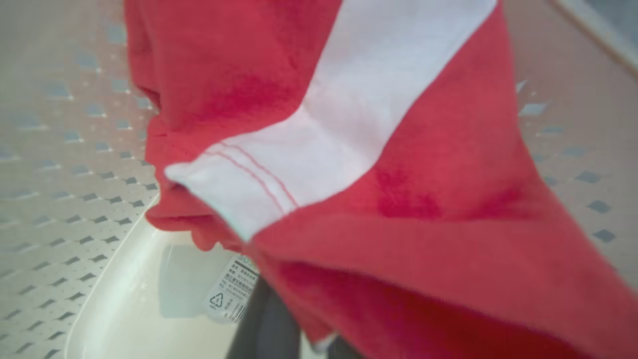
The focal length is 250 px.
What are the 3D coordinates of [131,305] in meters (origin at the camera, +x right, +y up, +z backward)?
(-0.130, -0.092, -0.162)

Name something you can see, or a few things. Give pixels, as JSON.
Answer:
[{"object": "red clothing", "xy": [449, 225]}]

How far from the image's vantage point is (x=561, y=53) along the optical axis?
0.235 feet

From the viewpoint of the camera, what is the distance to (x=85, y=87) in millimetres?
88

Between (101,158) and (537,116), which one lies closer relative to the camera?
(537,116)

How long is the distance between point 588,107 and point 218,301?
22.0 centimetres

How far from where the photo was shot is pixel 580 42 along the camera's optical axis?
0.218ft

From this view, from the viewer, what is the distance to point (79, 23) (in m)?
0.072

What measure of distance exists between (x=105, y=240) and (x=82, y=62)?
0.117 meters

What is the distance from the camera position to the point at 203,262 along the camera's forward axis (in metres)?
0.171

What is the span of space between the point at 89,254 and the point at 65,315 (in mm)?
44

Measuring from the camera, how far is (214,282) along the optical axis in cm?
17.2

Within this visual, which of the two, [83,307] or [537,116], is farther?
[83,307]

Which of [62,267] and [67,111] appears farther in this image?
[62,267]

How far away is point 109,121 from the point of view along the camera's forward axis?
4.18 inches

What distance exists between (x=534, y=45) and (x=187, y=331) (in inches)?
9.54

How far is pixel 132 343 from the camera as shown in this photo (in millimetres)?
161

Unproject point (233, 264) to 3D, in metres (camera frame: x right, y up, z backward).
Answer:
(-0.061, -0.065, -0.172)
